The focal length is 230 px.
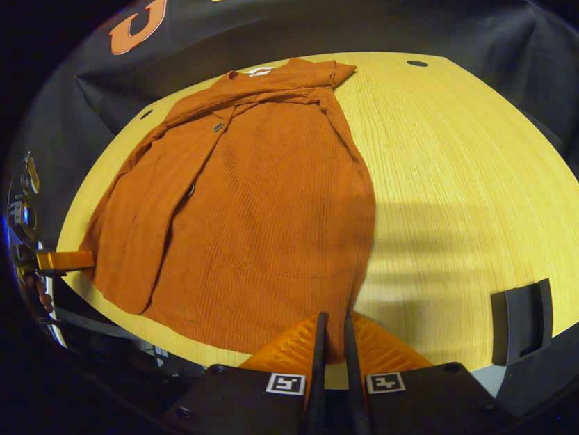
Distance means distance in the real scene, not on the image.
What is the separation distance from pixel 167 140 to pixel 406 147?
0.41 m

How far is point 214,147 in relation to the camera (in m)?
0.29

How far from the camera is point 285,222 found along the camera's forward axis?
18.8cm

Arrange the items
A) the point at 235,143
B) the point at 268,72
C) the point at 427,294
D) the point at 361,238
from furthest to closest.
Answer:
the point at 268,72 → the point at 235,143 → the point at 361,238 → the point at 427,294

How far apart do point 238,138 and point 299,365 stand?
29.0 cm

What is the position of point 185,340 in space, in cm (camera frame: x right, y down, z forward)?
(-9.6, 11.7, 14.9)

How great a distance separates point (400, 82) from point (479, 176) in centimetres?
27.3

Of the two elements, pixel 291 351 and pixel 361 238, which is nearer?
pixel 291 351

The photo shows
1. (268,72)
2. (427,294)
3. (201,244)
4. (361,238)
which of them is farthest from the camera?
(268,72)

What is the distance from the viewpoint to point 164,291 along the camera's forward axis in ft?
0.59

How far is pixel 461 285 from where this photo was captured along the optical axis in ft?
0.38

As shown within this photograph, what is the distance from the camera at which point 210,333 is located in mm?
148

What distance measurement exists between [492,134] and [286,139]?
0.896 feet

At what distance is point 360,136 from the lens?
0.23 metres

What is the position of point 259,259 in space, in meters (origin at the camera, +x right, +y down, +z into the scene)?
(-0.025, 0.037, 0.175)

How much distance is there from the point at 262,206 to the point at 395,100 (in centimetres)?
26.2

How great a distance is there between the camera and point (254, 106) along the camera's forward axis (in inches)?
13.23

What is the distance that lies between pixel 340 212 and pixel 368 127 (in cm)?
14.0

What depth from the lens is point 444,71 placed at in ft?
1.03

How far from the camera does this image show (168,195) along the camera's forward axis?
9.94 inches

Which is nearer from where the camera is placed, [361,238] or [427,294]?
[427,294]

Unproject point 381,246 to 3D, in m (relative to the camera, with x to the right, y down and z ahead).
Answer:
(0.068, 0.024, 0.154)
